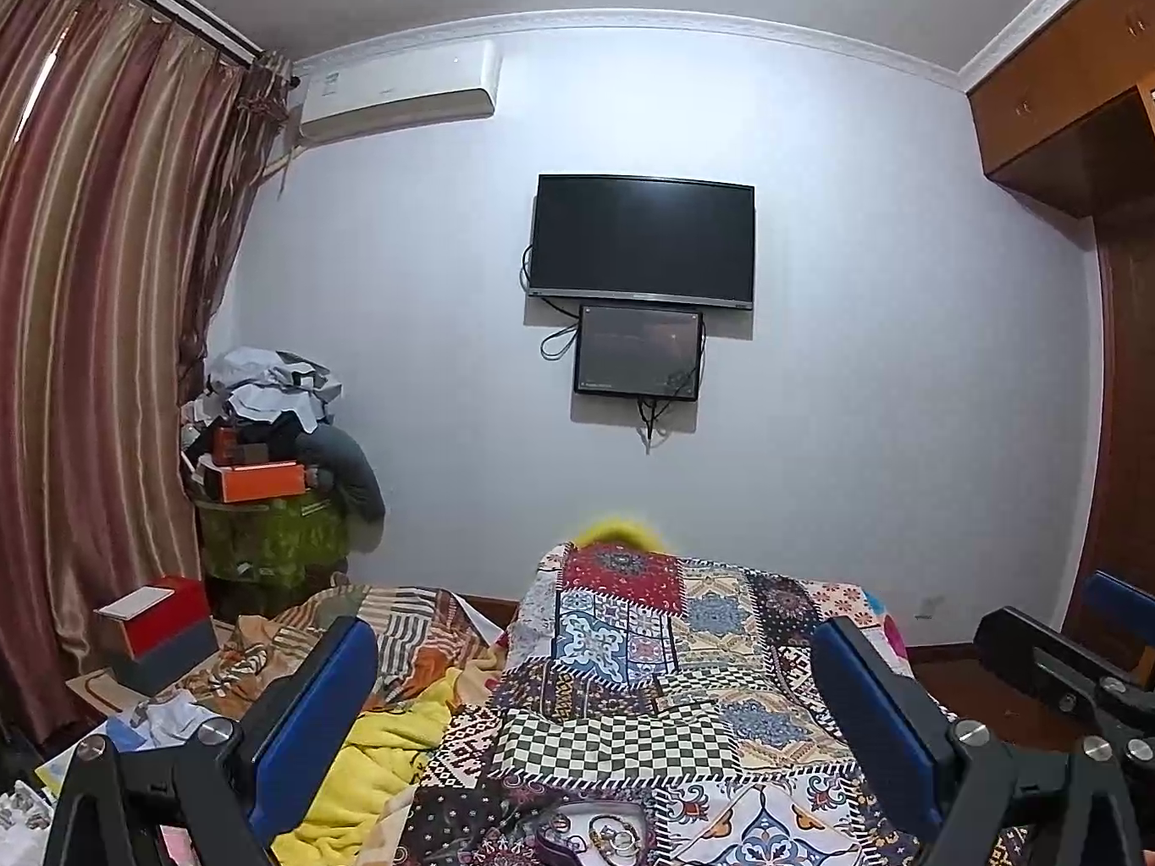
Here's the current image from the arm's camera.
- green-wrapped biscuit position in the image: green-wrapped biscuit not visible
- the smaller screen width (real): 15.1 inches
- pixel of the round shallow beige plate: no round shallow beige plate in view
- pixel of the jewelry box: 594,847
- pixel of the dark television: 644,242
